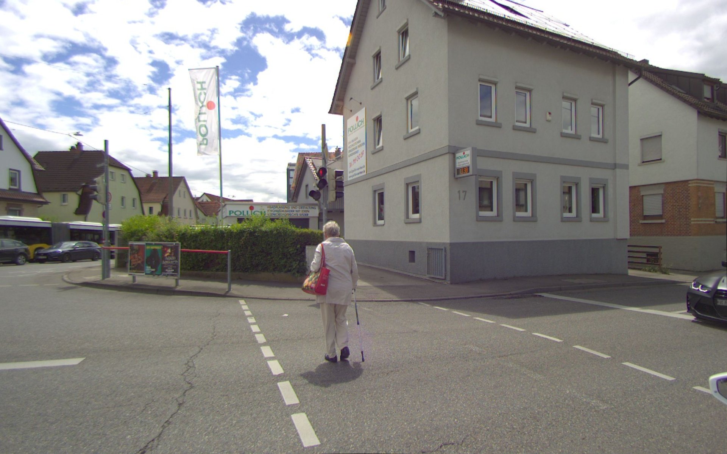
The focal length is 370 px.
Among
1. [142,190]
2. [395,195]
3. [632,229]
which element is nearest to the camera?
[395,195]

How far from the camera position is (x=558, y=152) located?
46.3ft

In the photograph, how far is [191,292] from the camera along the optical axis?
931 cm

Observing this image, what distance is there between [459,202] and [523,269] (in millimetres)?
3554

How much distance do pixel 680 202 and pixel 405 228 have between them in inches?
590

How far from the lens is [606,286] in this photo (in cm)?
1167

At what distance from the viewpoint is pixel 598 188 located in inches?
603

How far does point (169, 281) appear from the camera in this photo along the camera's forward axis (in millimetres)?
10588

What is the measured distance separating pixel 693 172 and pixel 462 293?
643 inches

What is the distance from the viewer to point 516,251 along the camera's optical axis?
13.1 m

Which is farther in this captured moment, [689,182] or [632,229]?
[632,229]

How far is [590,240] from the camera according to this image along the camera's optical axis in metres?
14.8

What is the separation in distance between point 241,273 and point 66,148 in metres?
46.2

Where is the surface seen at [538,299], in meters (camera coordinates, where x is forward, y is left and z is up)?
(9.10, -4.21, -1.65)

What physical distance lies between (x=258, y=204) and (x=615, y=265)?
18.6m

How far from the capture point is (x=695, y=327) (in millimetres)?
6329

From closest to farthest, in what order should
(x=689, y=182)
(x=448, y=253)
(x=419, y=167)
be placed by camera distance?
(x=448, y=253), (x=419, y=167), (x=689, y=182)

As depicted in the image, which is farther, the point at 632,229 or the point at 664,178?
the point at 632,229

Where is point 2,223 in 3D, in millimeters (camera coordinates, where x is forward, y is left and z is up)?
(23836, 23264, 386)

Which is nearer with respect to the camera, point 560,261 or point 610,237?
point 560,261

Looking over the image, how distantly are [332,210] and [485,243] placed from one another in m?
14.4

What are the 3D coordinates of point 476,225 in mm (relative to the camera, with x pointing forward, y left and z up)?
(12426, -3672, 132)

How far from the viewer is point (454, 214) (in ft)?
39.4
